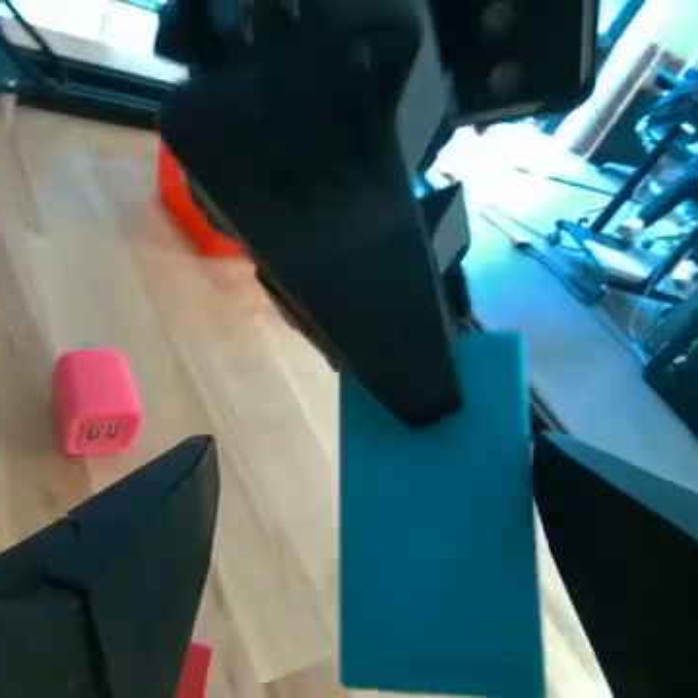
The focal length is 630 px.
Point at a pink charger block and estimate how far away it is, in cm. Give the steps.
Pixel: (97, 406)
Opposite edges: (97, 349), (97, 452)
Size in pixels = 452 - 349 = 103 px
Actual size ≈ 4.9 cm
Distance from the camera = focal length · actual size / size in pixels = 630 · 4.9 / 103 = 30.0 cm
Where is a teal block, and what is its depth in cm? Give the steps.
Pixel: (439, 536)
Opposite edges: (342, 517), (530, 515)
Size in pixels = √((530 - 342)² + (517 - 515)²) = 188 px
Actual size ≈ 3.3 cm
Distance from the camera = focal length · actual size / size in pixels = 630 · 3.3 / 188 = 11.1 cm
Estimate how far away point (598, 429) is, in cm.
228.1
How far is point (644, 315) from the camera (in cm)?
317.2
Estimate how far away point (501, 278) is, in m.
2.873
